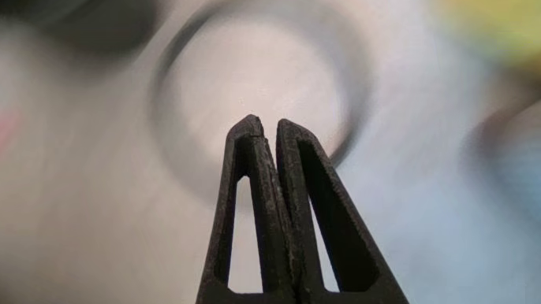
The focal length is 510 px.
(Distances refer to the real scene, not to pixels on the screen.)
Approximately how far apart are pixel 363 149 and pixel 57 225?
0.40 metres

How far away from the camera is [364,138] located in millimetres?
643

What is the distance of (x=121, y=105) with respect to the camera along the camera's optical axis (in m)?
0.62

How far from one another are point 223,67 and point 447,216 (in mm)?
340

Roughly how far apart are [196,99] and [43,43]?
20.7cm

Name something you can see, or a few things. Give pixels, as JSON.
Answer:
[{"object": "hoop", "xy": [160, 98]}]

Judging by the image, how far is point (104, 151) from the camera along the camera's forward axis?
617 mm

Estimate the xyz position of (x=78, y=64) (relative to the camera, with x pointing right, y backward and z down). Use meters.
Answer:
(-0.241, -0.615, -0.110)

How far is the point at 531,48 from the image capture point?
550 mm

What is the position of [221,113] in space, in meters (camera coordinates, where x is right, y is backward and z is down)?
(-0.062, -0.632, -0.049)

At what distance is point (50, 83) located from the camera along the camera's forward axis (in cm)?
61.5

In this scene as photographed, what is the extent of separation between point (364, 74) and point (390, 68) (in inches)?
1.34

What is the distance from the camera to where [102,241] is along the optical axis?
61.0 cm

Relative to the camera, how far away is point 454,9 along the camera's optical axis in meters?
0.61

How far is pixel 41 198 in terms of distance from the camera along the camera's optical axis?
23.84 inches
